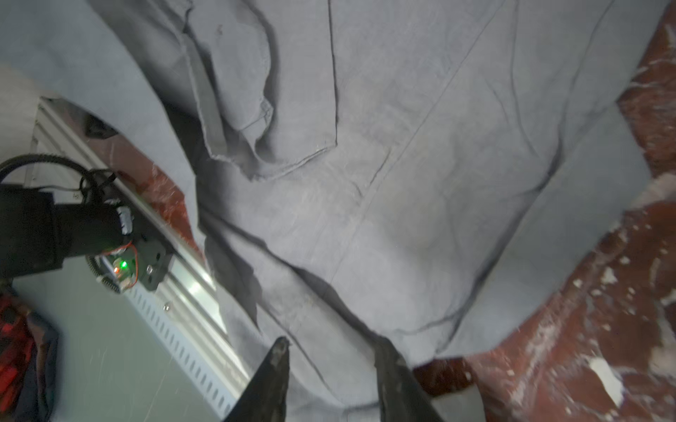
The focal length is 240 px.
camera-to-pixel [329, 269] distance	216 mm
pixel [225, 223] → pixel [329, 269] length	130 mm
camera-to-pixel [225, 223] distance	264 mm
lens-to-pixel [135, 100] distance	205 mm
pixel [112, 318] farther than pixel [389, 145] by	184 mm
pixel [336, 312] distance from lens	209 mm
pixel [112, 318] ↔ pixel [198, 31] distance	407 mm
